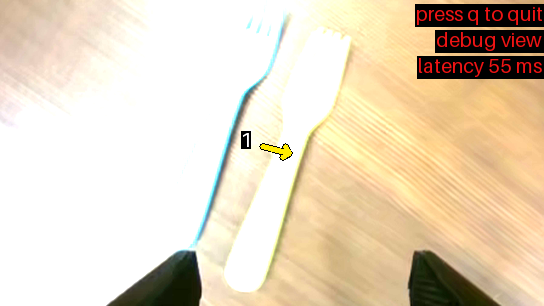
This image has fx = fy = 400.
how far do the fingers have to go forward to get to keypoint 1 around 13.2 cm
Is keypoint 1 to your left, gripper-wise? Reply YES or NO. YES
